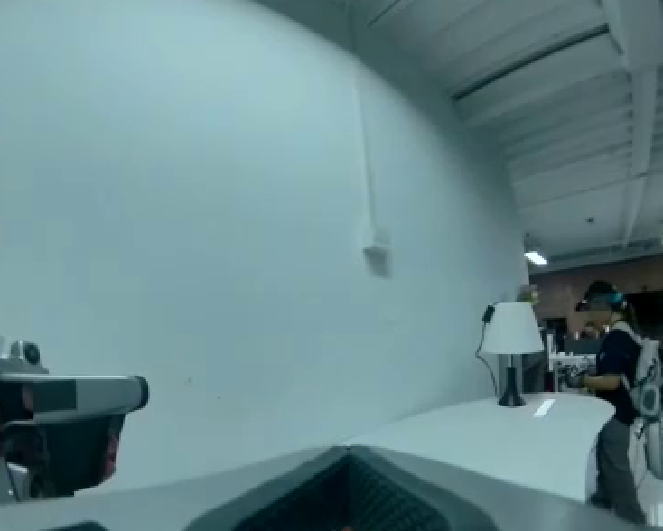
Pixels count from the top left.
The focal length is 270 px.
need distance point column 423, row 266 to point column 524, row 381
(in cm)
102.1
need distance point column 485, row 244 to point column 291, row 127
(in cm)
126.5
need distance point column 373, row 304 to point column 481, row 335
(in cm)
80.1
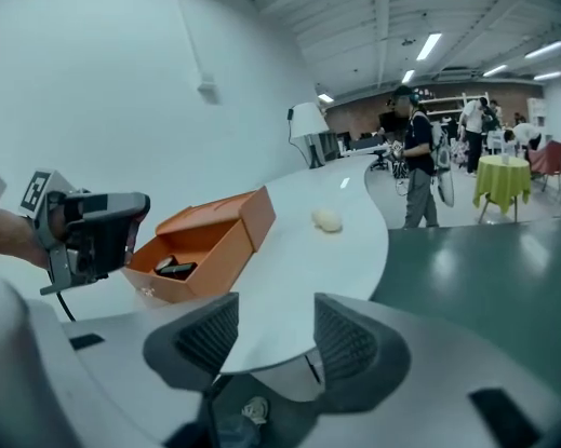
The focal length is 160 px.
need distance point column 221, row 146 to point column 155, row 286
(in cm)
66.5
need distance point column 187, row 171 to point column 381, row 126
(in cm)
508.5
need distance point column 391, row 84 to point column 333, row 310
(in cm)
578.6
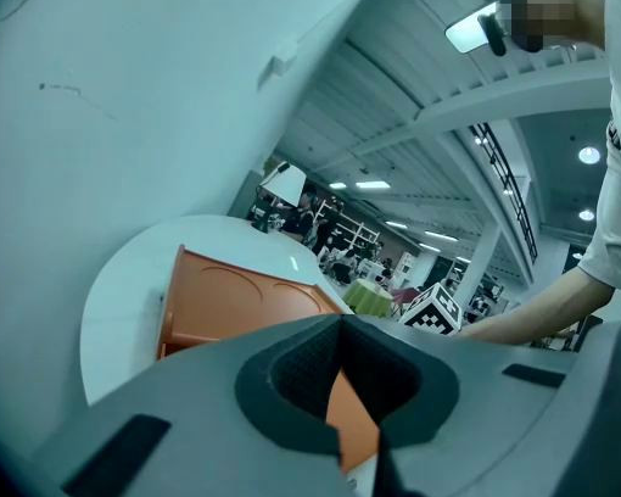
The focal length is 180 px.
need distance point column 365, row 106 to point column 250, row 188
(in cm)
192.0
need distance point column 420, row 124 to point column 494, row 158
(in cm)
228.5
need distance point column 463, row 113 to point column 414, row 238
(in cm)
370.1
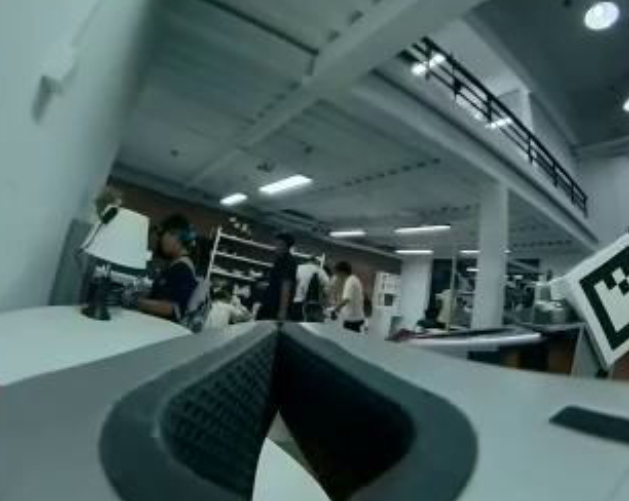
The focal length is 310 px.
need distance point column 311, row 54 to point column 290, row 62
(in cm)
19.3
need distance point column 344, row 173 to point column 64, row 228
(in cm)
350.1
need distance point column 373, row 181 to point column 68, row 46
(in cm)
388.1
